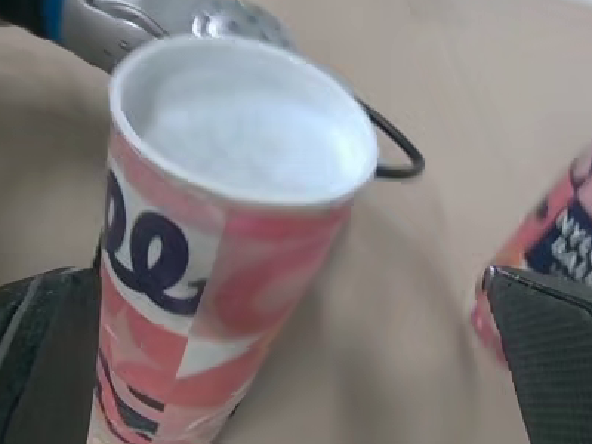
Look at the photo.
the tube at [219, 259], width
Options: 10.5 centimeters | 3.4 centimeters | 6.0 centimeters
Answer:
6.0 centimeters
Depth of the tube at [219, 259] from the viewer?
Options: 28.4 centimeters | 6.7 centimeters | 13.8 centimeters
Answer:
13.8 centimeters
